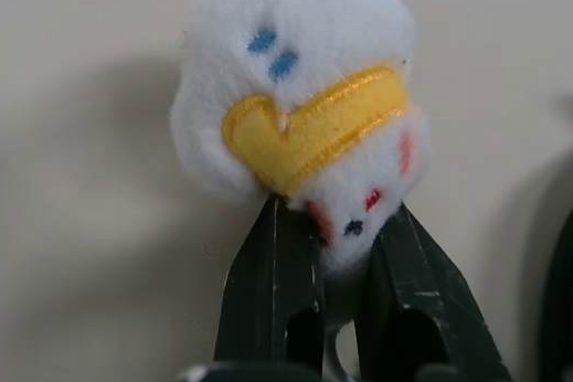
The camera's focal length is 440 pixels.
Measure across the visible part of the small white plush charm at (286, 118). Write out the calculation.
Real size ≈ 4.8 cm
Endpoints: (182, 66), (415, 182)
Apparent size = √((415 - 182)² + (182 - 66)²) = 260 px
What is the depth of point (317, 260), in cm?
6.6
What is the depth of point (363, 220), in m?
0.07
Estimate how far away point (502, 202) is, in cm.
12.6
